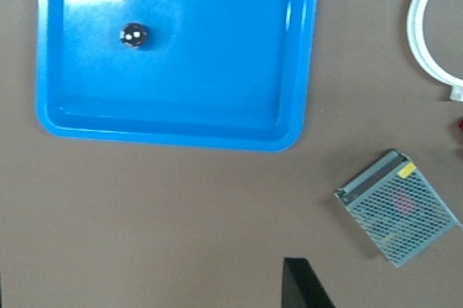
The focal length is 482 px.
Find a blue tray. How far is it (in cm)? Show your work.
Position in the image: (242, 74)
Endpoints: (37, 26), (311, 44)
Size in pixels = sqrt((311 - 37)^2 + (44 - 26)^2) = 275 px
Physical size ≈ 33.5 cm
Distance from the camera = focal length * physical size / size in pixels = 482 * 33.5 / 275 = 58.7 cm
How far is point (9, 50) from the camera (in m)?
0.617
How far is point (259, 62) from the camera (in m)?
0.615
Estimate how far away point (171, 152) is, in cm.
63.6
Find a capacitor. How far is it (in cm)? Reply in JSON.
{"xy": [133, 35], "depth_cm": 56.4}
